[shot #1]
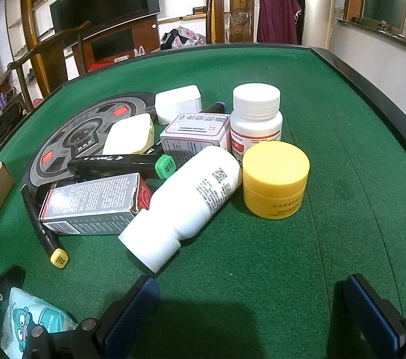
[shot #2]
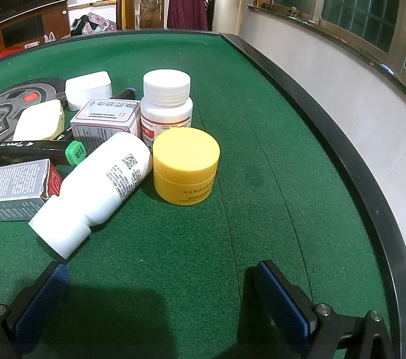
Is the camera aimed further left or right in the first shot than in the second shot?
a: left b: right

a

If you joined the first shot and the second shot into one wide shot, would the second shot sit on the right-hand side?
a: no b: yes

b

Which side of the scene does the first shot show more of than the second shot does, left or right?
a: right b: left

b

